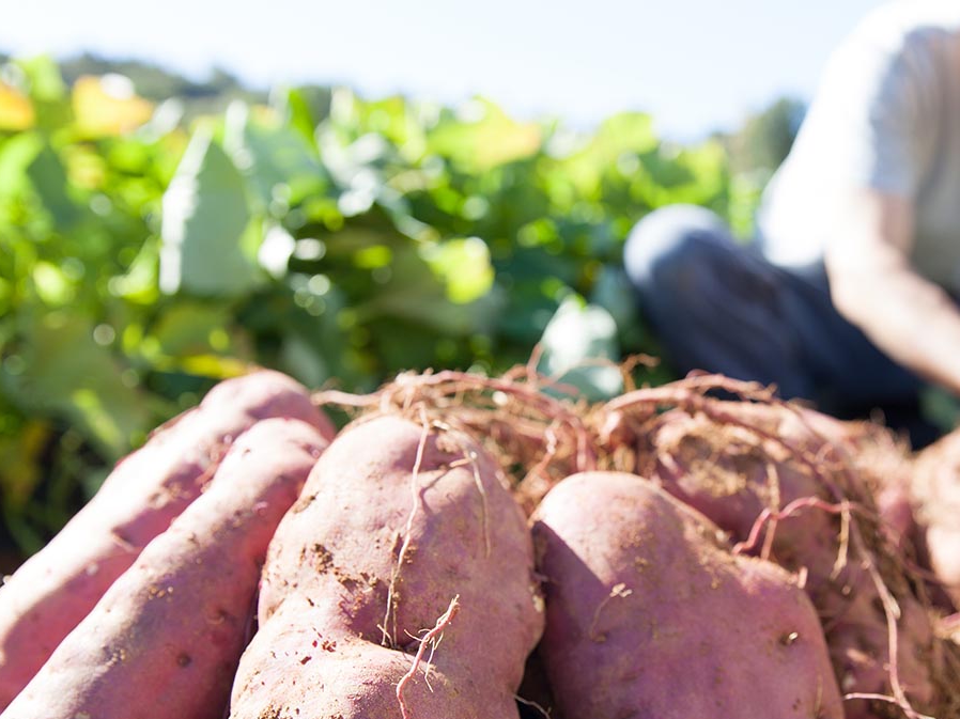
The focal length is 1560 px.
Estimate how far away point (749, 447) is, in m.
0.82
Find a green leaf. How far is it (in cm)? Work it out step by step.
Position in the image: (206, 225)
Opposite edges: (202, 127), (208, 296)
Size in pixels = sqrt((208 - 202)^2 + (296 - 127)^2) = 169 px
Physical size ≈ 12.4 cm
Depth = focal length * physical size / size in pixels = 1560 * 12.4 / 169 = 114.5 cm
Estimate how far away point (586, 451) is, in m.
0.82
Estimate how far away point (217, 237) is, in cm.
114.0
